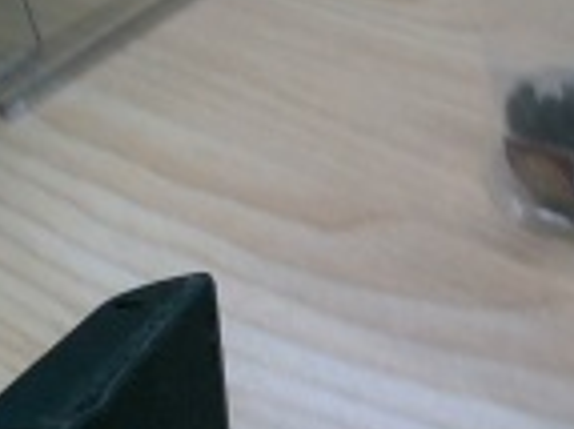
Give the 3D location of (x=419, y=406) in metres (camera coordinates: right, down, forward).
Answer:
(0.028, 0.041, 0.182)

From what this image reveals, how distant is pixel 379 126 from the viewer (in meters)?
0.252

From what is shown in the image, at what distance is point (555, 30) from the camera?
0.174 metres

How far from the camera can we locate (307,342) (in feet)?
0.650

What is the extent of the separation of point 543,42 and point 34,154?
5.63 inches

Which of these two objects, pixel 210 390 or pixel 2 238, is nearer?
pixel 210 390

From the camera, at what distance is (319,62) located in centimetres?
27.7

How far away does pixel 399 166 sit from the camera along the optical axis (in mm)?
239

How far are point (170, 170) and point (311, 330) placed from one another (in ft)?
0.226

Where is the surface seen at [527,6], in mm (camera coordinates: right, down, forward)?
(49, -43, 175)

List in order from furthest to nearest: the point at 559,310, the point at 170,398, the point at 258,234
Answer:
the point at 258,234 → the point at 559,310 → the point at 170,398

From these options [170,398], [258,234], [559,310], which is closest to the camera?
[170,398]

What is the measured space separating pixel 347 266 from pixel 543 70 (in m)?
0.067

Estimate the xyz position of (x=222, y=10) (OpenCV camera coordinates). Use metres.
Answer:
(-0.019, -0.066, 0.302)

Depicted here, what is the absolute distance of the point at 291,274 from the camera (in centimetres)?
21.4

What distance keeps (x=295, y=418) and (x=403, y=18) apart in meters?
0.158

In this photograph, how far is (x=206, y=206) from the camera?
0.234 metres

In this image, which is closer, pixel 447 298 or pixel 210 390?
pixel 210 390

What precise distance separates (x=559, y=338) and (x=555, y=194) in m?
0.038

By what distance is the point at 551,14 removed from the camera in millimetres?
172

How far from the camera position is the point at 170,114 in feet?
0.864
